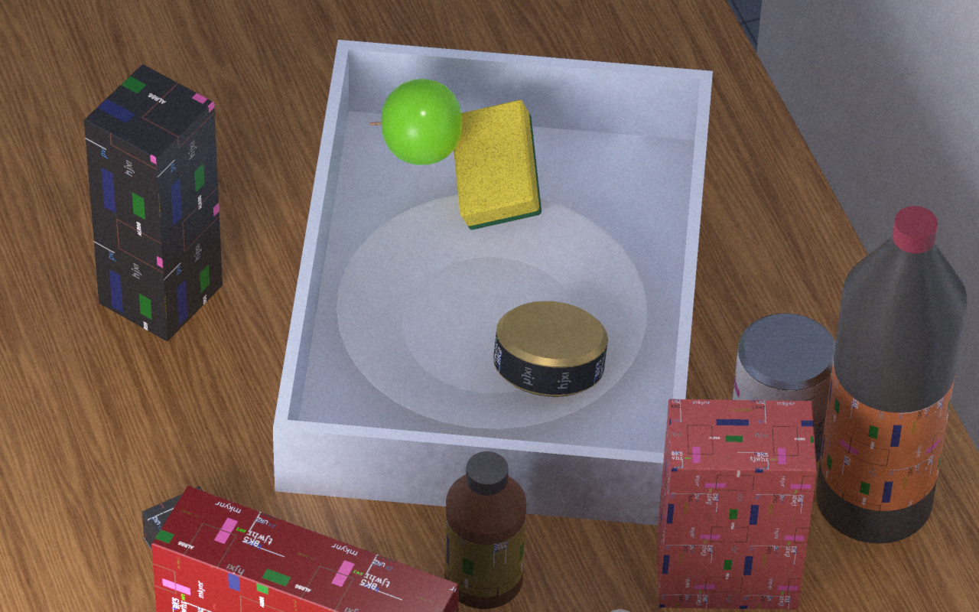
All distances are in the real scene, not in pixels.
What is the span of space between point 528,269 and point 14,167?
1.392 ft

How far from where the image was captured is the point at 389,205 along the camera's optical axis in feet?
10.536

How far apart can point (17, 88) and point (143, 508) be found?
44.7cm

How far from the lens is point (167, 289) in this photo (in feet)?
10.094

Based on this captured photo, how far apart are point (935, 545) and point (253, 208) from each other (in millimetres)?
614

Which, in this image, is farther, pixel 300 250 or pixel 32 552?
pixel 300 250

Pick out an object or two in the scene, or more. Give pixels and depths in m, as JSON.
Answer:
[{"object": "bottle", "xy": [486, 533], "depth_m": 2.891}, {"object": "sponge", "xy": [496, 166], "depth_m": 3.164}]

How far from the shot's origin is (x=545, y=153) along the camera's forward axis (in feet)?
10.667

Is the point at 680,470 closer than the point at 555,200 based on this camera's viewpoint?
Yes

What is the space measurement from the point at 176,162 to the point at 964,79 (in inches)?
28.06

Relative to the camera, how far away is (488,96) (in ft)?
10.655

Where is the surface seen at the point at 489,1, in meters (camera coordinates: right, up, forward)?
(0.000, 0.254, 3.365)

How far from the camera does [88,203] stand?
321.0cm

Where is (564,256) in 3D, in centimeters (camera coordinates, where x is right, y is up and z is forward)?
(5.9, 3.9, 316.7)

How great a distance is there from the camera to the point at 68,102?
3281mm

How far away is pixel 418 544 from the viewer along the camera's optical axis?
299.8 centimetres

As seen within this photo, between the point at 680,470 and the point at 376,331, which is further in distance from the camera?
the point at 376,331

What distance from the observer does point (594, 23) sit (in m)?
3.351
